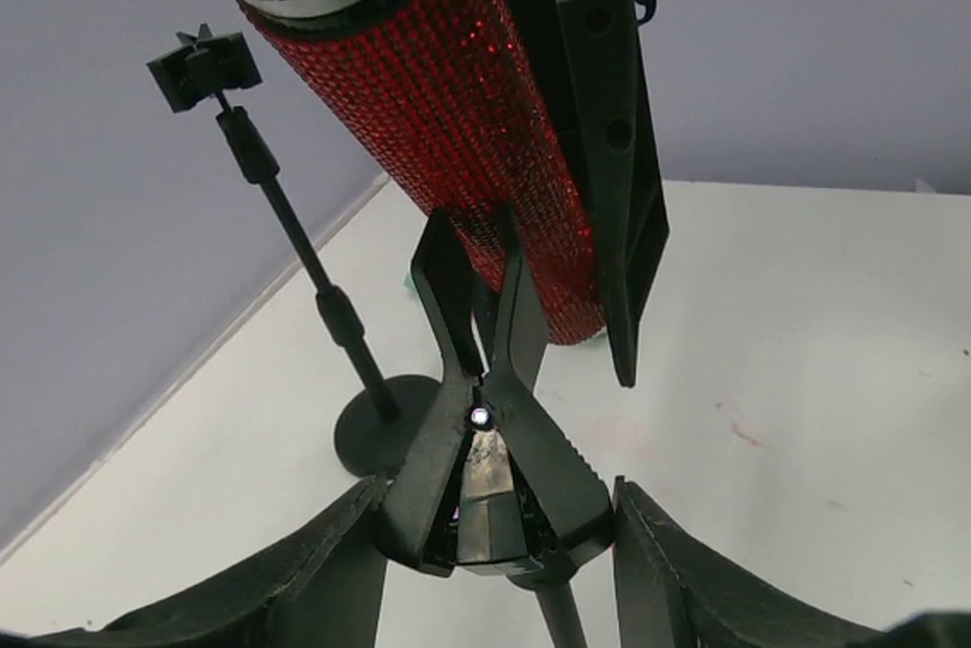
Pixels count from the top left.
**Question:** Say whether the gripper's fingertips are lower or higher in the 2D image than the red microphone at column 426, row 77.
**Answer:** lower

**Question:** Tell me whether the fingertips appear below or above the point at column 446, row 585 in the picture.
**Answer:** above

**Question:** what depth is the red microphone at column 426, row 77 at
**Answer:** 5.2 inches

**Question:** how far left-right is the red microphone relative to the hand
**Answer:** left: 0.6 inches

